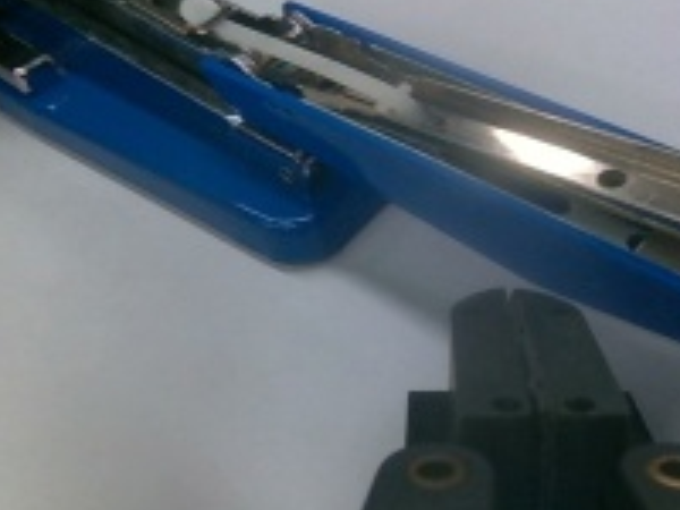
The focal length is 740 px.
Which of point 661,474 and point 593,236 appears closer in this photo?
point 661,474

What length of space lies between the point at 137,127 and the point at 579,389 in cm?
12.6

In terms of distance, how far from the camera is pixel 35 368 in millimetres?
146

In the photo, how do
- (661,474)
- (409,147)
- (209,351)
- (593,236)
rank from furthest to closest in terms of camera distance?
1. (209,351)
2. (409,147)
3. (593,236)
4. (661,474)

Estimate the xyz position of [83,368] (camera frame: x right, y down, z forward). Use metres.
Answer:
(-0.047, 0.022, 0.145)

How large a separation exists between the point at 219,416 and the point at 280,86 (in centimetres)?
6.0

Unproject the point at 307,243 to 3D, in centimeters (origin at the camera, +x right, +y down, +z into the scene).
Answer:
(-0.6, -0.2, 14.7)

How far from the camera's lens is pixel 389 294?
0.471 ft

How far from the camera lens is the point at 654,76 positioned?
17.4 cm

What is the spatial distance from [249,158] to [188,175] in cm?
1.4

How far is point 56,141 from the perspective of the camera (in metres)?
0.187

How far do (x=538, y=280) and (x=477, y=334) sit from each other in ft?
0.092

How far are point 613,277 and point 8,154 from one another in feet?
0.486

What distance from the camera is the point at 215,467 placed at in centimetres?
12.6

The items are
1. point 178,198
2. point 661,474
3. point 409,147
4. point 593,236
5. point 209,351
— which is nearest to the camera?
point 661,474

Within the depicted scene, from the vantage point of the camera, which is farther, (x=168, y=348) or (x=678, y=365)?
(x=168, y=348)

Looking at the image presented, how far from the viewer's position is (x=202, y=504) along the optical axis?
12.2 centimetres

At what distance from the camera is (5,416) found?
140 millimetres

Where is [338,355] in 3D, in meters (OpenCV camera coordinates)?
(0.000, 0.019, 0.136)

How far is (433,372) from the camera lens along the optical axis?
13.1cm

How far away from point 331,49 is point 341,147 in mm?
21

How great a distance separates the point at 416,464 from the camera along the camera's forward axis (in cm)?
6.6
